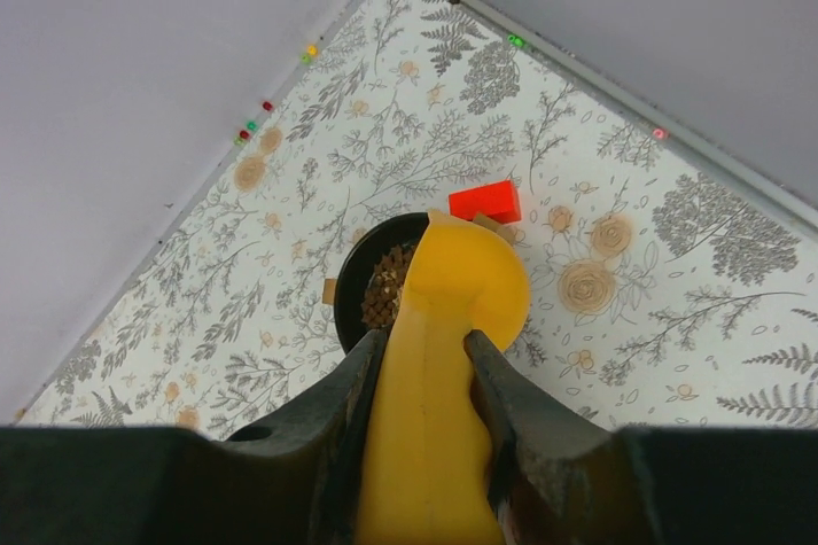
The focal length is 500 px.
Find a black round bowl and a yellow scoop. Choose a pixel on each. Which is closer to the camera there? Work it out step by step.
Black round bowl: pixel (400, 230), depth ≈ 37.6 cm
Yellow scoop: pixel (425, 511), depth ≈ 7.6 cm
Depths: 7.6 < 37.6
Answer: yellow scoop
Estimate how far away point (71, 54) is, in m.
0.40
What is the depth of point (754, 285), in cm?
31.7
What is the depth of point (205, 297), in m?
0.50
